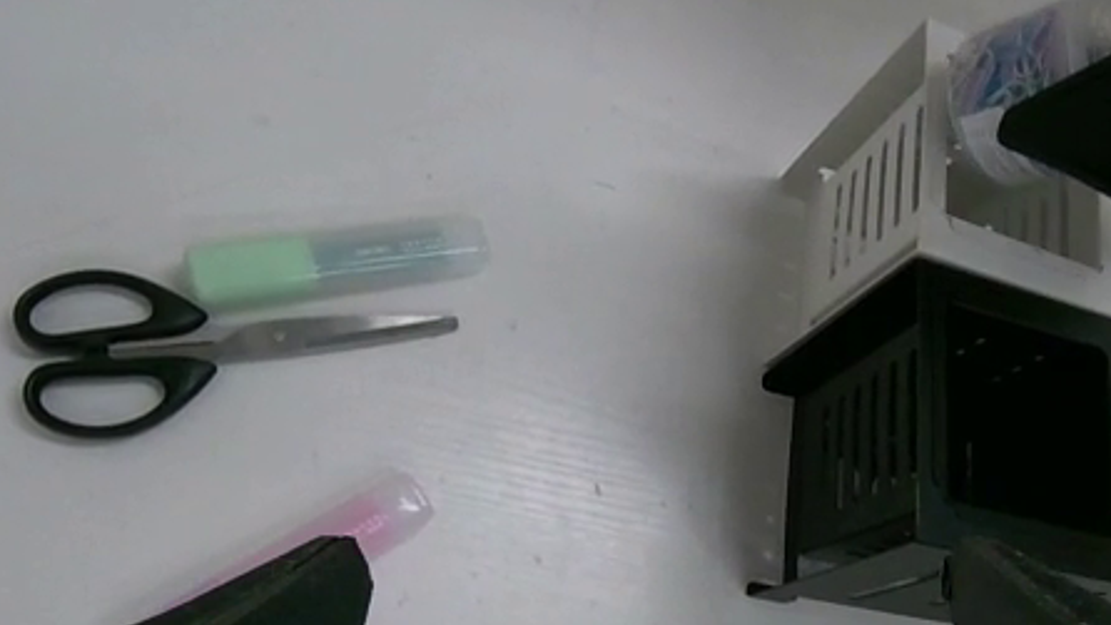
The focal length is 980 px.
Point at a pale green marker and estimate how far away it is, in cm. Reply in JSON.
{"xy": [270, 267], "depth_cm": 37.2}
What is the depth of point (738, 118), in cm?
50.2
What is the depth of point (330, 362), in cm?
38.7
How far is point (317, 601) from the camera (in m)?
0.131
